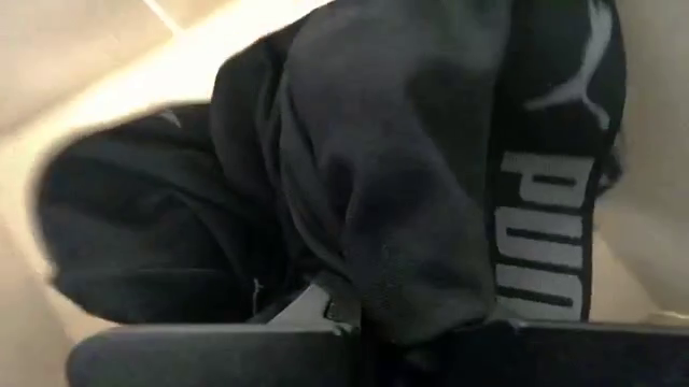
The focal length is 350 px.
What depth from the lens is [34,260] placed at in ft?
0.643

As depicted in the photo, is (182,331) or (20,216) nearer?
(182,331)

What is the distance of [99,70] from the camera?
0.201 m

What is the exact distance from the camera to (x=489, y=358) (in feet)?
0.145

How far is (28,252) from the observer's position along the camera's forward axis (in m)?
0.195

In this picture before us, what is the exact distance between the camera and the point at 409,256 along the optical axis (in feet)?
0.250

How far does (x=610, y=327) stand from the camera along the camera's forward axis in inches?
1.40

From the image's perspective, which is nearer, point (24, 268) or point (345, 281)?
point (345, 281)

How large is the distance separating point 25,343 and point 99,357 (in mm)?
210

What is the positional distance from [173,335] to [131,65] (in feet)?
0.747

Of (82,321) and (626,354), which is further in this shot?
(82,321)

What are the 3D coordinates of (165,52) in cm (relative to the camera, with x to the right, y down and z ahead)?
(-11.1, -8.9, 21.1)

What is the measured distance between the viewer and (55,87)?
195mm

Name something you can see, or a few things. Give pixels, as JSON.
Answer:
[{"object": "black garment", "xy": [409, 194]}]

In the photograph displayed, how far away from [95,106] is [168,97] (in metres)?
0.044

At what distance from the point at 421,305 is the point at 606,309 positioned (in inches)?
6.83

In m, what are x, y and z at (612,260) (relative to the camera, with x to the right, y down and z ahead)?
(0.143, 0.034, 0.186)

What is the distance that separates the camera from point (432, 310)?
6.5 cm
